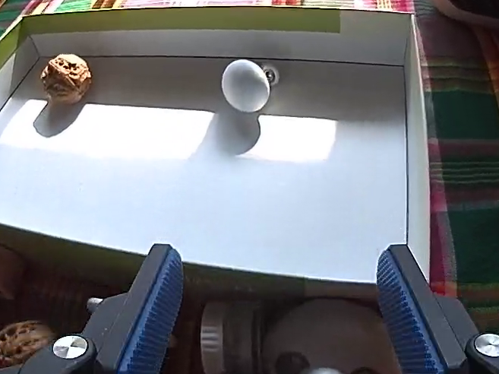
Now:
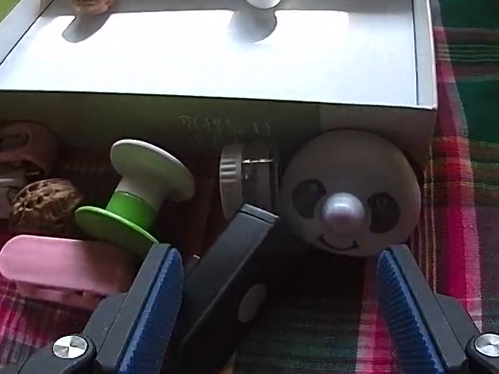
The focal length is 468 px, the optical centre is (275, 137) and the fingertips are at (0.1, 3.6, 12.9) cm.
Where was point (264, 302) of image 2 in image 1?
out of view
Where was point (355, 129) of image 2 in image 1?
[340, 299]
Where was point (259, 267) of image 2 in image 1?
out of view
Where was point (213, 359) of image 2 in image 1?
out of view
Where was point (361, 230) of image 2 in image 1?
out of view
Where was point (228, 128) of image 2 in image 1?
[209, 286]
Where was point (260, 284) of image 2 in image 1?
out of view
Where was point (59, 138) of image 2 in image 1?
[25, 258]
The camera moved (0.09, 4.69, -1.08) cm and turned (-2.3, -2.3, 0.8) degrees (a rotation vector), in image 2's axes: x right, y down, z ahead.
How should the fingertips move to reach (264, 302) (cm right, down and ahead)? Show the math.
Same point in image 1: out of view, so can't triangulate
Depth by eye: about 13.9 cm
Right of the camera: about -0.3 cm
Down from the camera: about 5.1 cm
Offset = (right, down, depth) - fingertips = (-0.3, 5.1, 13.9) - (0.1, 3.6, 12.9) = (-0.4, 1.5, 1.0) cm
Between the fingers? maybe
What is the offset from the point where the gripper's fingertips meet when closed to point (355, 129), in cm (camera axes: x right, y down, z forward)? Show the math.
Same point in image 1: (340, 299)
Lens distortion: small
Without the rotation = (340, 299) rotated by (2.3, 2.3, -0.8) degrees = (360, 278)
Shift in y = 278 - 129 = 149 px
Pixels from centre = 278 - 137 = 141 px
Depth = (focal length * move down - pixels from centre * move ahead) / shift = (468 * 4.69 - 141 * (-1.08)) / 149 = (2194.92 - (-152.28)) / 149 = 2347.2 / 149 = 15.8 cm
Right of the camera = (x - centre x) * depth / focal length = (355 - 275) * 15.8 / 468 = 2.7 cm
Down from the camera = (y - centre y) * depth / focal length = (129 - 137) * 15.8 / 468 = -0.3 cm
Offset = (right, down, depth) - fingertips = (2.7, -0.3, 15.8) - (0.1, 3.6, 12.9) = (2.6, -3.9, 2.9) cm
Between the fingers? no
